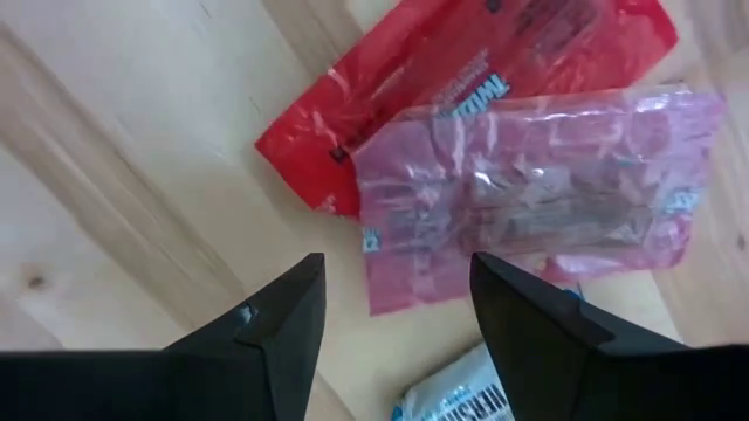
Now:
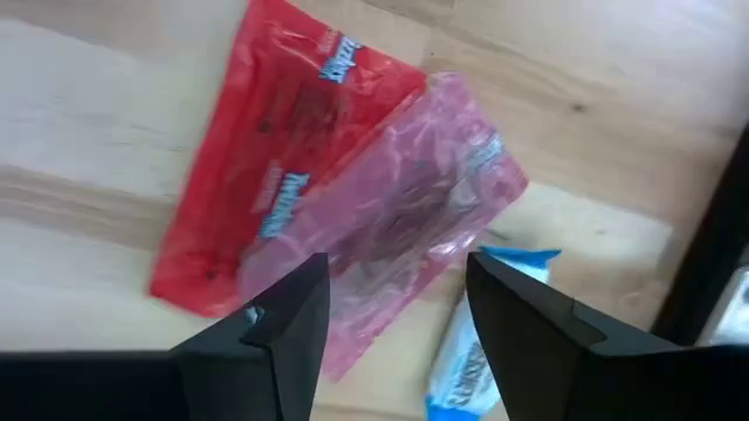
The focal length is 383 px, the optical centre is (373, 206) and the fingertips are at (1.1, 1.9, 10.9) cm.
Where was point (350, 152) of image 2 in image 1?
[560, 89]
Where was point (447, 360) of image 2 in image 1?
[448, 386]
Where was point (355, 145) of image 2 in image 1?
[569, 83]
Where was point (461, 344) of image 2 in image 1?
[470, 381]
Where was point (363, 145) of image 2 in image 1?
[573, 87]
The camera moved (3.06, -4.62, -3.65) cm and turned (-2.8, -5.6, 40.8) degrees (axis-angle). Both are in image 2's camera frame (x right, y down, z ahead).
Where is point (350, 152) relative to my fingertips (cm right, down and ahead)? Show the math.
In image 1: (560, 89)
Lens distortion: small
Corrected for the turn = (560, 89) rotated by (2.8, 5.6, -40.8) degrees = (471, -49)
Parallax in y = -49 - 152 = -201 px
Pixels from centre = -49 - 206 = -255 px
Depth = (focal length · move down - pixels from centre · move ahead) / parallax = (383 · (-4.62) - (-255) · (-3.65)) / (-201) = (-1769.46 - 930.75) / (-201) = -2700.21 / (-201) = 13.4 cm
Right of the camera = (x - centre x) · depth / focal length = (350 - 373) · 13.4 / 383 = -0.8 cm
Down from the camera = (y - centre y) · depth / focal length = (152 - 206) · 13.4 / 383 = -1.9 cm
From the fingertips = (right, down, depth) - fingertips = (-0.8, -1.9, 13.4) - (1.1, 1.9, 10.9) = (-1.9, -3.8, 2.5) cm
Between the fingers? no
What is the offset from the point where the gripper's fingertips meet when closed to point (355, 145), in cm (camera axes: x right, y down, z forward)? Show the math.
In image 1: (569, 83)
Lens distortion: small
Corrected for the turn = (569, 83) rotated by (2.8, 5.6, -40.8) degrees = (474, -61)
Parallax in y = -61 - 145 = -206 px
Pixels from centre = -61 - 206 = -267 px
Depth = (focal length · move down - pixels from centre · move ahead) / parallax = (383 · (-4.62) - (-267) · (-3.65)) / (-206) = (-1769.46 - 974.55) / (-206) = -2744.01 / (-206) = 13.3 cm
Right of the camera = (x - centre x) · depth / focal length = (355 - 373) · 13.3 / 383 = -0.6 cm
Down from the camera = (y - centre y) · depth / focal length = (145 - 206) · 13.3 / 383 = -2.1 cm
From the fingertips = (right, down, depth) - fingertips = (-0.6, -2.1, 13.3) - (1.1, 1.9, 10.9) = (-1.7, -4.0, 2.4) cm
Between the fingers? no
